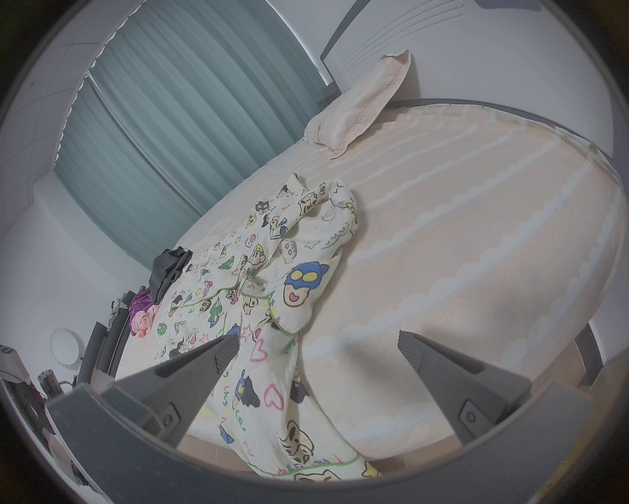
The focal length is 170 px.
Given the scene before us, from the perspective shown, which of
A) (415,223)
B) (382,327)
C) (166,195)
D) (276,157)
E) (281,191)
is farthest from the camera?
(166,195)

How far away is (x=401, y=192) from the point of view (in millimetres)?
221

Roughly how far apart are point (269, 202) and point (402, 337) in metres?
0.456

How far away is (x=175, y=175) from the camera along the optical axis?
4.303 ft

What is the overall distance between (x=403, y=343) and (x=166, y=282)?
862mm

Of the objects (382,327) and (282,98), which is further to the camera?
(282,98)

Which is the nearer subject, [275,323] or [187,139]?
[275,323]

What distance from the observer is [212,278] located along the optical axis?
1.187ft

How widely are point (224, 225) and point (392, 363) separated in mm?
684

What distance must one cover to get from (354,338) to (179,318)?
1.388ft

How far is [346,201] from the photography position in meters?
0.215

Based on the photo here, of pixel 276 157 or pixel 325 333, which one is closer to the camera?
pixel 325 333

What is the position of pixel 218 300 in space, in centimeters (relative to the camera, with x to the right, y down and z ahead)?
(-17.1, 8.5, 27.3)

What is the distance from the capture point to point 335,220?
0.669 ft

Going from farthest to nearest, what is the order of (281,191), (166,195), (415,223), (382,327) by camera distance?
1. (166,195)
2. (281,191)
3. (415,223)
4. (382,327)

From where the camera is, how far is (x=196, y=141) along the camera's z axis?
118.0 cm

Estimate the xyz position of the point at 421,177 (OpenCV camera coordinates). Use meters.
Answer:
(0.163, -0.115, 0.219)

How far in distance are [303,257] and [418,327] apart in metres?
0.157

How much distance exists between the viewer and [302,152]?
27.53 inches

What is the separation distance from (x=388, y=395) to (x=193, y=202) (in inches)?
81.44

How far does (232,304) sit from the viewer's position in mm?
251

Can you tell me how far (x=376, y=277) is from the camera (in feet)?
0.538

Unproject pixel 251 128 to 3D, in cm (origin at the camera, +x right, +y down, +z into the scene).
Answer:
(-55.6, -109.7, 123.5)
